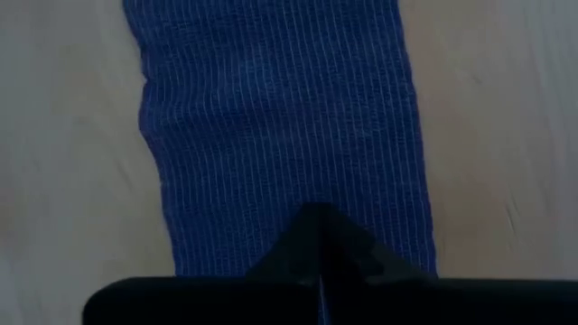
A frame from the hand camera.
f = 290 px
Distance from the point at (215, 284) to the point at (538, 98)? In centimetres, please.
About 11.9 centimeters.
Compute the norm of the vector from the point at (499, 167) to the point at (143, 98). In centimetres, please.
They're about 13.5 centimeters apart.
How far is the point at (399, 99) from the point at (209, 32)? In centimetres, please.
7.4 centimeters or so.
